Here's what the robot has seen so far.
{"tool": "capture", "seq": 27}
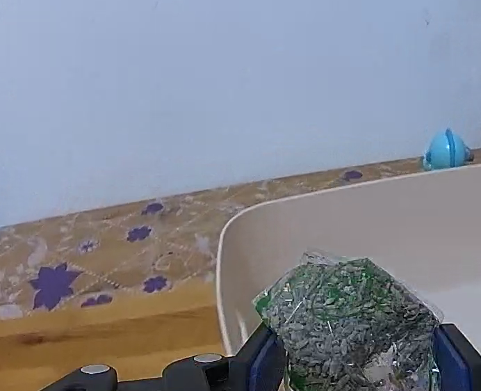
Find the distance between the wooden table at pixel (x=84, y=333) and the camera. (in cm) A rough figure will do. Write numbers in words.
Forty-five centimetres

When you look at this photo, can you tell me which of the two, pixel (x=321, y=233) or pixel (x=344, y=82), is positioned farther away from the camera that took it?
Pixel (x=344, y=82)

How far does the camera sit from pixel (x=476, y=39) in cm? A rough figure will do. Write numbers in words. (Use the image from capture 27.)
Fifty-nine centimetres

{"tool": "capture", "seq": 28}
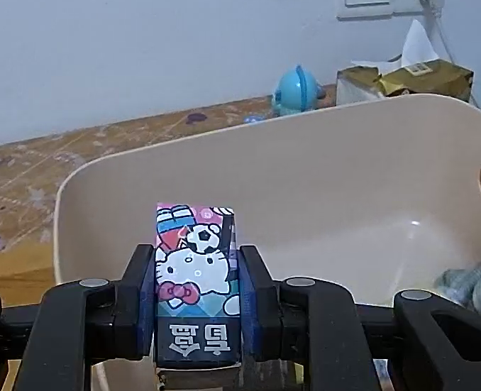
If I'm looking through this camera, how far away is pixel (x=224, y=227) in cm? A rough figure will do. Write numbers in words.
Fourteen centimetres

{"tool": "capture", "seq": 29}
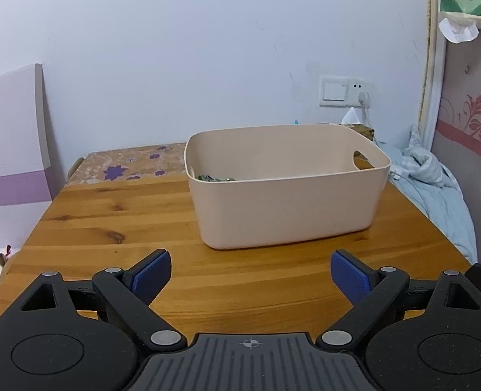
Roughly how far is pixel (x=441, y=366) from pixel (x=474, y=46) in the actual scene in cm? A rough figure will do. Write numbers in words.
Ninety-two centimetres

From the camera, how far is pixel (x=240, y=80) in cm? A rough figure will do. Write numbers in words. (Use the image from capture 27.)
Sixty-one centimetres

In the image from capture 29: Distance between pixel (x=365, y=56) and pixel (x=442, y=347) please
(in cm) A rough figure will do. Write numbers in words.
Eighty-seven centimetres

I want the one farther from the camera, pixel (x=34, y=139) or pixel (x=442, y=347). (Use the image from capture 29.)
Pixel (x=34, y=139)

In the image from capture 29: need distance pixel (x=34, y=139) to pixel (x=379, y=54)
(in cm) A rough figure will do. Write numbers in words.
One hundred two centimetres

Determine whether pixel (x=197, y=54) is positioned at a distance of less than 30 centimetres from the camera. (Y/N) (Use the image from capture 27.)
N

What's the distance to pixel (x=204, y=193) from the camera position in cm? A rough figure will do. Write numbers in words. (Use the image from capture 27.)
Sixty-six centimetres

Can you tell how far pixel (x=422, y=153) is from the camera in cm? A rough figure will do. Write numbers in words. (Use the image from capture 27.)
Sixty-six centimetres

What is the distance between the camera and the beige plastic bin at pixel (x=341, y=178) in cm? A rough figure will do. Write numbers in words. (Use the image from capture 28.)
Forty centimetres

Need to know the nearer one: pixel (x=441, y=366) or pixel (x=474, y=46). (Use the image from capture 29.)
Pixel (x=441, y=366)

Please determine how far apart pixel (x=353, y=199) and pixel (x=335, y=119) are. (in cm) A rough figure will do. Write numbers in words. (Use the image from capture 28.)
Seven centimetres

